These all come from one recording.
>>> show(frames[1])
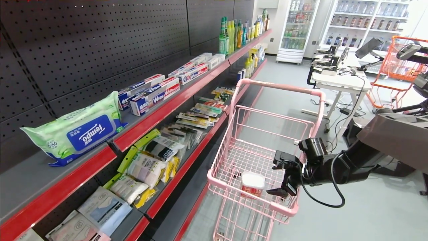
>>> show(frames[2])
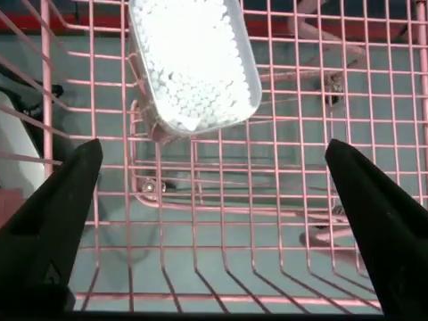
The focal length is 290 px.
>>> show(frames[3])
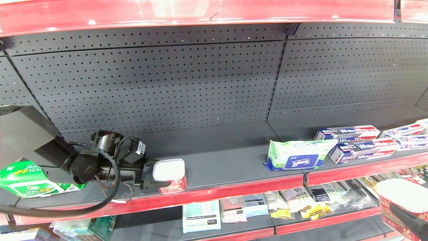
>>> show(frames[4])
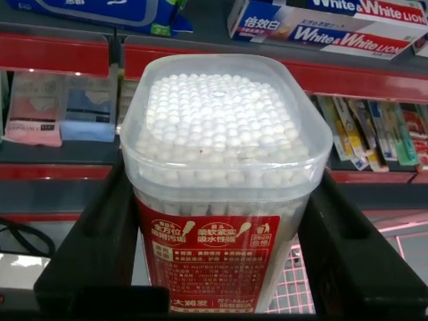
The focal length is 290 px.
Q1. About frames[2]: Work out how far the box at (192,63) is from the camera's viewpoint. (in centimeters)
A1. 17.9 cm

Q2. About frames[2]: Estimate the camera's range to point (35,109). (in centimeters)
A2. 65.1 cm

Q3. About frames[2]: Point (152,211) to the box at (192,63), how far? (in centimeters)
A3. 70.2 cm

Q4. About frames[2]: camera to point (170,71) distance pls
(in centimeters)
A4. 17.7 cm

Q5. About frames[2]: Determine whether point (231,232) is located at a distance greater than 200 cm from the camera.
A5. no

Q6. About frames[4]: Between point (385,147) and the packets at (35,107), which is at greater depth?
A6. point (385,147)

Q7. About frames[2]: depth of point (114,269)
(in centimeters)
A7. 80.4 cm

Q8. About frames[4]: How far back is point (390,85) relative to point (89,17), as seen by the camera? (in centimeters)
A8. 14.2 cm

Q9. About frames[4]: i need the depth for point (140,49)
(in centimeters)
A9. 30.7 cm

